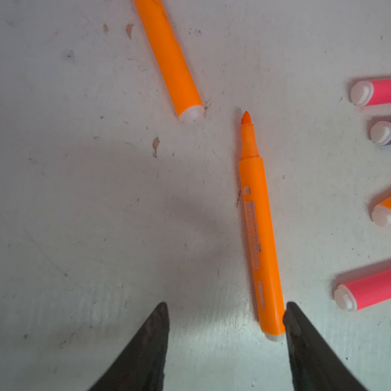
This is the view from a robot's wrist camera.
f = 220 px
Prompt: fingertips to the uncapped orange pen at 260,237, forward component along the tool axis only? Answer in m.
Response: 0.038 metres

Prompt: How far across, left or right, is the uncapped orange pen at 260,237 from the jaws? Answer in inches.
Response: right 0.8 inches

